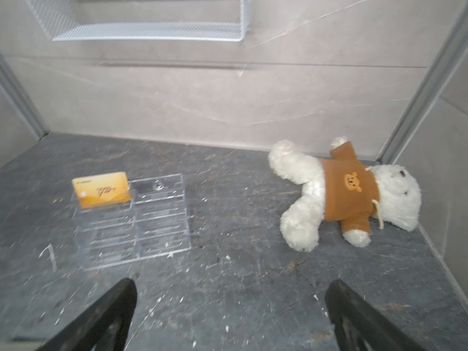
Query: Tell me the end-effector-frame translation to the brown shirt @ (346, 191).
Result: 21.4 centimeters to the right, 10.7 centimeters down and 26.6 centimeters forward
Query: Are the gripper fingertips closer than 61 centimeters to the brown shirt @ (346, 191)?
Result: yep
